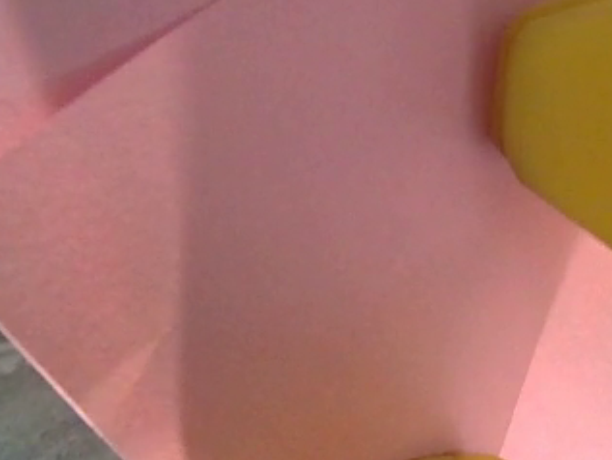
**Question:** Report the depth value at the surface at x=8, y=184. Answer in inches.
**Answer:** Roughly 2.4 inches.

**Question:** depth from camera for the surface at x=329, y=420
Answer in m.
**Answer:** Roughly 0.079 metres.

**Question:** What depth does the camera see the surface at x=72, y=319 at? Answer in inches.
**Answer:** Roughly 2.6 inches.

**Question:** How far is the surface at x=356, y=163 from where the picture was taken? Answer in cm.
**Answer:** Roughly 7.2 centimetres.

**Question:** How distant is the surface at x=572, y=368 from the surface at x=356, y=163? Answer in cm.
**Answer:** Roughly 4.5 centimetres.

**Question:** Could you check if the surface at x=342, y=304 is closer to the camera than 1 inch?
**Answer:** No.

